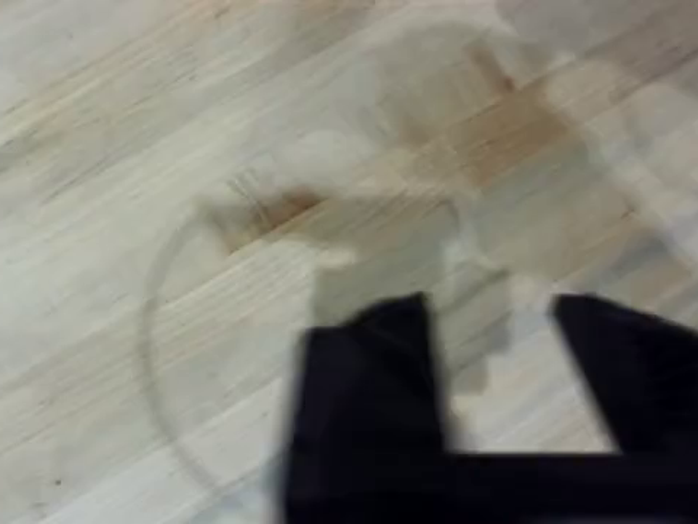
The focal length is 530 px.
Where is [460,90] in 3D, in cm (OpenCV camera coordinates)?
(8.0, -12.3, 37.9)

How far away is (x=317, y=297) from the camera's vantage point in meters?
0.376

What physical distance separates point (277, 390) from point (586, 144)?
28.7 centimetres

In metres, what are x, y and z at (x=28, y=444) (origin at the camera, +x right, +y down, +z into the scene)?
(-0.217, 0.124, 0.367)

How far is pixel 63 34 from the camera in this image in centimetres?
36.5

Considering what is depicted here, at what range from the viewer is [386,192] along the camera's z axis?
37.7 cm

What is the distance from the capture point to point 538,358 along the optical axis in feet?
1.261

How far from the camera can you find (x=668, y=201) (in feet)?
1.273

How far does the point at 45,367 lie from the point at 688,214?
1.554ft

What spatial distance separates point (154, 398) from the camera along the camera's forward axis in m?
0.371

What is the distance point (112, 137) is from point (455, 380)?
293 millimetres

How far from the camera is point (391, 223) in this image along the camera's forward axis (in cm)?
37.8

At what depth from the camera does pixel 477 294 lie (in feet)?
1.251

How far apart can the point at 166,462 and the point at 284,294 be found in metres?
0.141

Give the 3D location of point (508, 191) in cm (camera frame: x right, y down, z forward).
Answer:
(11.6, -5.1, 38.2)

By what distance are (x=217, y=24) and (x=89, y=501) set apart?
0.339 m

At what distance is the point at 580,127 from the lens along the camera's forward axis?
0.384 metres

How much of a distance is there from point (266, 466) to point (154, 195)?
20.4 cm
